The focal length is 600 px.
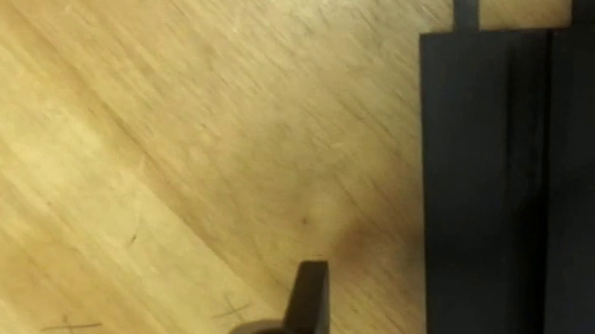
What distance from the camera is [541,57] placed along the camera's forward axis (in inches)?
7.04

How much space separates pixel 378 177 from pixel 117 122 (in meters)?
0.092

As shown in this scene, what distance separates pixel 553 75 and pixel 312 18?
7.8cm

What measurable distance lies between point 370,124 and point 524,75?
52 mm

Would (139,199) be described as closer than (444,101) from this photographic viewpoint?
No

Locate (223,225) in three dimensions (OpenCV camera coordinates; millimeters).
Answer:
(-26, 21, 220)

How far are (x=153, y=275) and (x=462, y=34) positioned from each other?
139 mm

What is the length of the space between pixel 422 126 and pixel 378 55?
29 millimetres

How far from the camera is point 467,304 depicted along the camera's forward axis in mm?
193

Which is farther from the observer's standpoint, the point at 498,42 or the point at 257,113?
the point at 257,113

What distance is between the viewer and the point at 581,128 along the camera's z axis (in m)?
0.171

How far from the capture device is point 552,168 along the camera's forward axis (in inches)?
6.91

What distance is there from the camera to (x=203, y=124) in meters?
0.214

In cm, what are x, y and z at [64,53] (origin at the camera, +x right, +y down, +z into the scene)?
(-7.7, -3.8, 21.8)

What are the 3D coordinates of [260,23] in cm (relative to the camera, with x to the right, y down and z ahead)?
(-1.1, -4.6, 20.2)

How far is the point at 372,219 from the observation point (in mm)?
208

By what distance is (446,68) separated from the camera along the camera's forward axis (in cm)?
17.8

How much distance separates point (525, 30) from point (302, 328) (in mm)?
115

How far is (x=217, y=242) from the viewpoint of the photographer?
222 mm

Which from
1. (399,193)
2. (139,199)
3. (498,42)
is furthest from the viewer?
(139,199)

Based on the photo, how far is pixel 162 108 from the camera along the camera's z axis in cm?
21.6

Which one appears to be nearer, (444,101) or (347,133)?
(444,101)

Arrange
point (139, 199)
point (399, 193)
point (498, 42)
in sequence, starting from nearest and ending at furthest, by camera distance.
point (498, 42) → point (399, 193) → point (139, 199)
